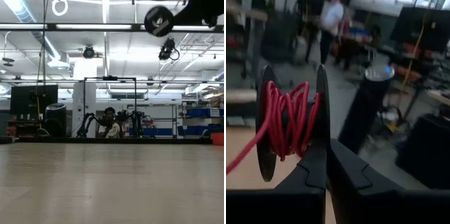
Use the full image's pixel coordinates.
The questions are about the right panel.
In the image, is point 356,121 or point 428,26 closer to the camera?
point 356,121

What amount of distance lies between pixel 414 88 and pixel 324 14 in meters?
2.41

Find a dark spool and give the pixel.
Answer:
(292, 124)

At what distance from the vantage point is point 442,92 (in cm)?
228.3

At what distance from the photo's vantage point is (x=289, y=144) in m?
0.11

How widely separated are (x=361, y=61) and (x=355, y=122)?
13.655ft

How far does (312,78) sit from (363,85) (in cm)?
303.1

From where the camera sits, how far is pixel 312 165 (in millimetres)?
71

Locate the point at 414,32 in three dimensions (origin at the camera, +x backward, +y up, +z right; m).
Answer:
(-2.393, 0.889, 0.833)

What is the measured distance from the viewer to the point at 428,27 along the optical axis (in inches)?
88.95

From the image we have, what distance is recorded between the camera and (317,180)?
0.06 meters

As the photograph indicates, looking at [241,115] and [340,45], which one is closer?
[241,115]

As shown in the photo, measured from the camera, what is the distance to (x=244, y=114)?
25.54 inches

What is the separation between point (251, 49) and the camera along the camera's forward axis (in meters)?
2.67

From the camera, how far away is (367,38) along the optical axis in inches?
189.51

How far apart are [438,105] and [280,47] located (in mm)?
2253

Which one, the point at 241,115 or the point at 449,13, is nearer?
the point at 241,115

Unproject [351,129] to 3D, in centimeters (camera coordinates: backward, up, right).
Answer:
(-105.9, -8.8, 6.4)
